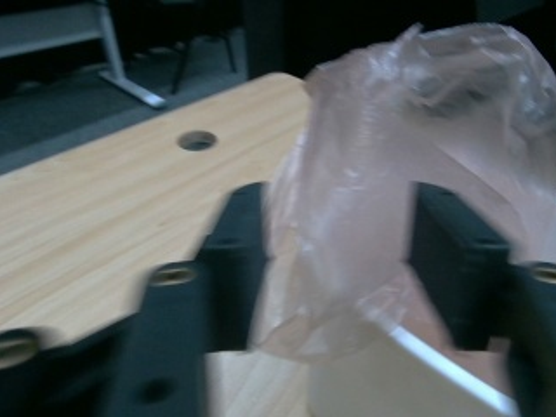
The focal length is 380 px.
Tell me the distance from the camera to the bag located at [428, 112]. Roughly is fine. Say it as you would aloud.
five inches

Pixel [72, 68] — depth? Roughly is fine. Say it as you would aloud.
eighty-one inches

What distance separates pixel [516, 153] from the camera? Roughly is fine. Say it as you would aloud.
six inches

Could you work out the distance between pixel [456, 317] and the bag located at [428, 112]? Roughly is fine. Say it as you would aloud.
three inches

